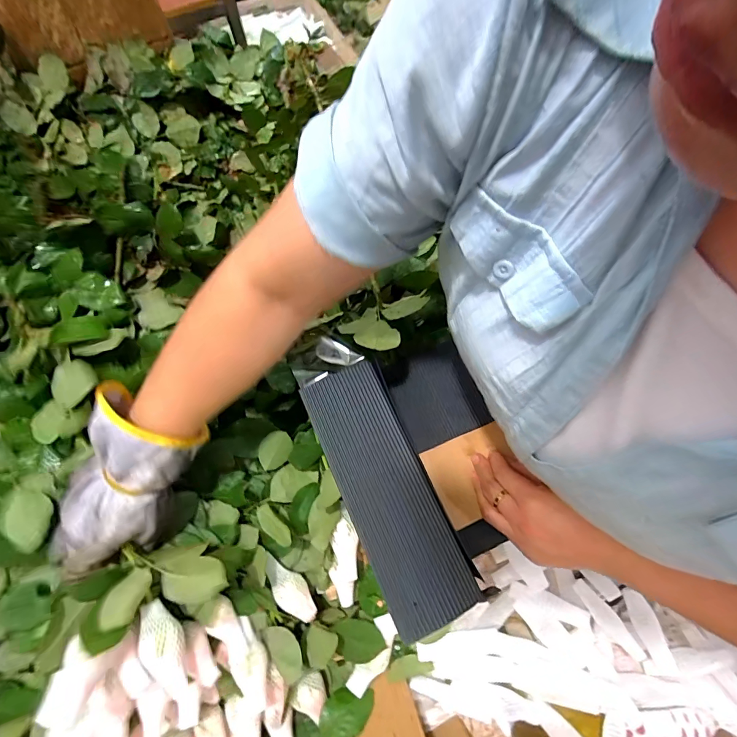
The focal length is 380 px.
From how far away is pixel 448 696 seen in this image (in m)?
0.412

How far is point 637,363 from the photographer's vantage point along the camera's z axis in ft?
0.596

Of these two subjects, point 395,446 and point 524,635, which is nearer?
point 395,446

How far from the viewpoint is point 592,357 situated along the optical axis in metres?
0.195

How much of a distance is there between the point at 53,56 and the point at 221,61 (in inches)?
9.83

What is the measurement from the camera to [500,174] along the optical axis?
186mm

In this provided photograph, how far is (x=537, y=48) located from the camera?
0.148 metres

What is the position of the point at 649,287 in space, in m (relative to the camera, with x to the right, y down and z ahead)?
(0.122, -0.035, 0.165)

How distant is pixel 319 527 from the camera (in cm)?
41.3

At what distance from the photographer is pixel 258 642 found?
0.386 m

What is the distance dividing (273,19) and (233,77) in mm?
1012

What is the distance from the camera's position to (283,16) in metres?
1.396

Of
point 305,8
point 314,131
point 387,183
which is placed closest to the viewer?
point 387,183

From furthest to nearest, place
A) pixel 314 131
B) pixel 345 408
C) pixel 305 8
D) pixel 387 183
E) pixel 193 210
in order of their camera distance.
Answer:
pixel 305 8, pixel 193 210, pixel 345 408, pixel 314 131, pixel 387 183

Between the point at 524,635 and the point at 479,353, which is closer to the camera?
the point at 479,353

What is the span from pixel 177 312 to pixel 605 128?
0.466 metres

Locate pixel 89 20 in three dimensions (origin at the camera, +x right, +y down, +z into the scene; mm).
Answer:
(-427, -532, 578)

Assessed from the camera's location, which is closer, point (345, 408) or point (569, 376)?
point (569, 376)

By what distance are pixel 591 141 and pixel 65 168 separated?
29.03 inches

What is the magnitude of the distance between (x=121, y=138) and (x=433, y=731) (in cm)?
90.3

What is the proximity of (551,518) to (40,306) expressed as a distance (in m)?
0.582

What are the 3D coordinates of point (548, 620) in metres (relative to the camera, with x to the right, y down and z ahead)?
(0.208, 0.290, 0.436)

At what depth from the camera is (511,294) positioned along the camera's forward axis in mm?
221
